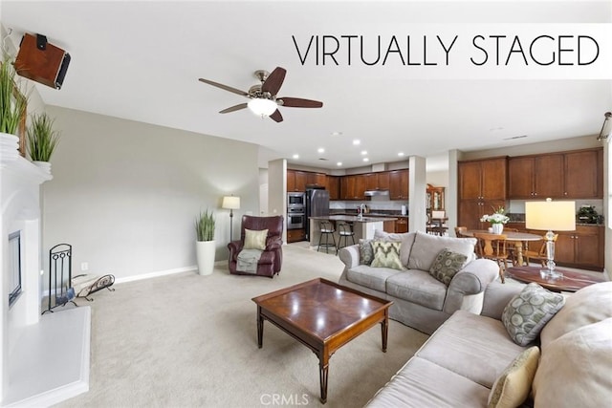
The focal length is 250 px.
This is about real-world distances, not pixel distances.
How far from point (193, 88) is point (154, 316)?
261 cm

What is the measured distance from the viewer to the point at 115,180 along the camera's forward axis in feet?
12.7

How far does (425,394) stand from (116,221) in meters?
4.49

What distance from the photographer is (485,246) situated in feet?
13.4

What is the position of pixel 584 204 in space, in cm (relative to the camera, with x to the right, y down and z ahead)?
(542, 0, 486)

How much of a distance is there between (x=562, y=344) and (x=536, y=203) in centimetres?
190

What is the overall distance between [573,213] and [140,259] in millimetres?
5461

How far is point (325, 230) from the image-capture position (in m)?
6.33

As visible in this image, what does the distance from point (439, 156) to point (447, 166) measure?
3140 millimetres

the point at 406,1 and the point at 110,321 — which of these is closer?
the point at 406,1

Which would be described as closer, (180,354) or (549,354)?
(549,354)

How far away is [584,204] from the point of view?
486 centimetres

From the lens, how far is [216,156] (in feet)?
16.2

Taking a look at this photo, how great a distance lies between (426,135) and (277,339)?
4396 millimetres

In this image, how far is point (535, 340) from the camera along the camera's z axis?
5.05ft

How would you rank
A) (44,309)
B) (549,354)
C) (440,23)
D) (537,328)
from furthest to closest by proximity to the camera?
(44,309) → (440,23) → (537,328) → (549,354)

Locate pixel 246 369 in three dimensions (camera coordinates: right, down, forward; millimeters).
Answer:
(-462, 1280, 1937)

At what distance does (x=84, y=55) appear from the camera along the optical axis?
89.0 inches

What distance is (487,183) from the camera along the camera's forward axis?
221 inches

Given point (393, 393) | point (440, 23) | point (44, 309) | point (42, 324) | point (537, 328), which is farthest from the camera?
point (44, 309)

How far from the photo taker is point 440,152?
21.0ft

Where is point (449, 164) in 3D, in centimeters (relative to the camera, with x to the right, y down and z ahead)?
(353, -96, 615)

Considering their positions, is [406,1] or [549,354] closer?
[549,354]
